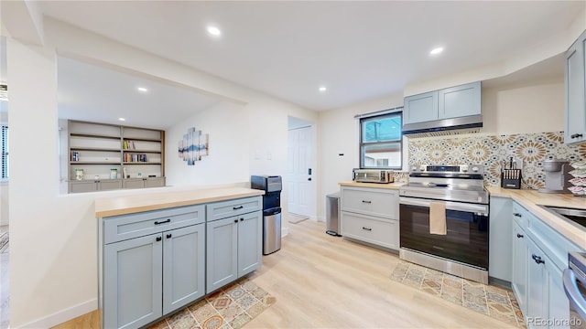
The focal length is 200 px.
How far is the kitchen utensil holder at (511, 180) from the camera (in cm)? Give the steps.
Edge pixels: (500, 178), (521, 178)
Physical size ~ 23.7 cm
Apparent size = 521 - 500 = 21 px
Distance from the camera = focal length * physical size / apparent size = 200 * 23.7 / 21 = 225.7 cm
